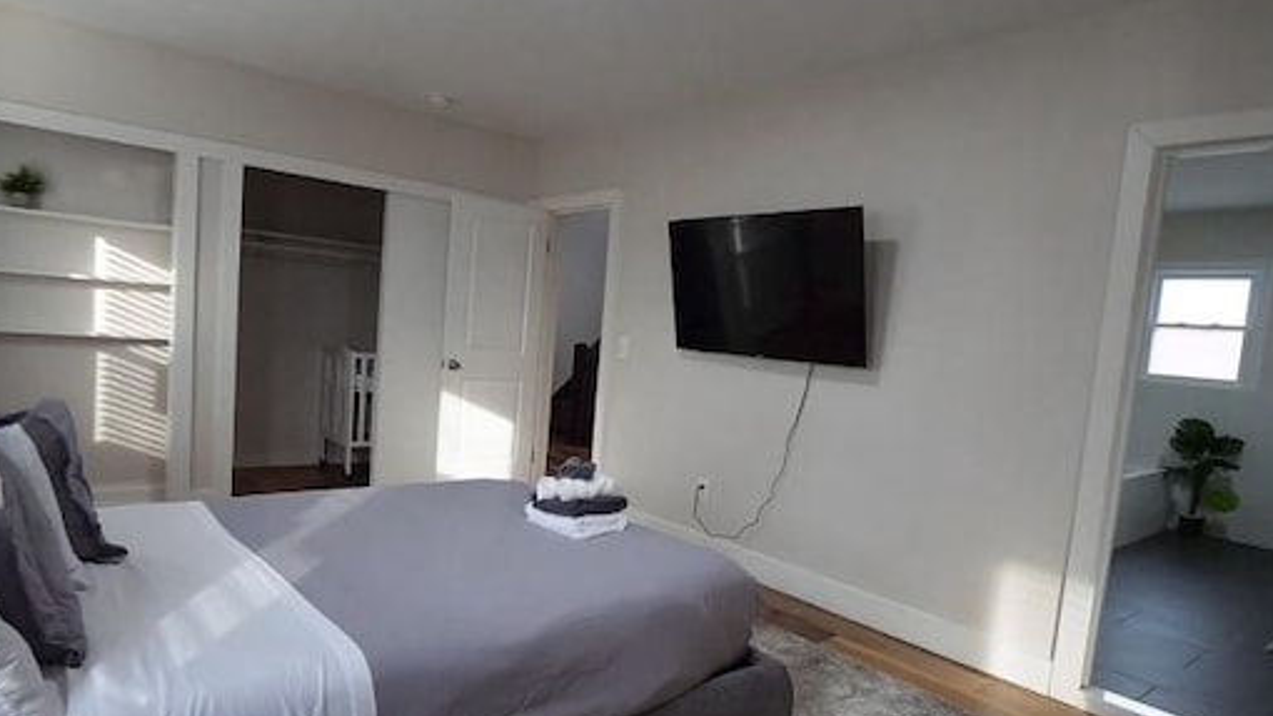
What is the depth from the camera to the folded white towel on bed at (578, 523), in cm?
250.7
